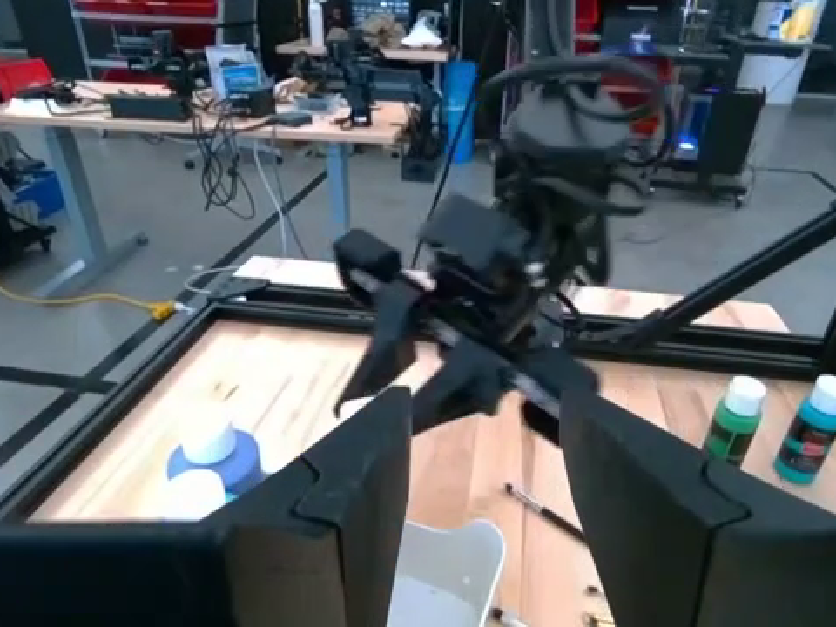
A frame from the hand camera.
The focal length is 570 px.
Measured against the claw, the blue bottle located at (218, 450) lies left.
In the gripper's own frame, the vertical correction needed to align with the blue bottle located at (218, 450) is 11 centimeters down.
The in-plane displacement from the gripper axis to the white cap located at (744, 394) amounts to 23 centimeters right and 16 centimeters down.
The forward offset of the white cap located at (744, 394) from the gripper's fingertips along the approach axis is 31 centimeters.
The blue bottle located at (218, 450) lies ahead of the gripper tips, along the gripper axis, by 16 centimeters.
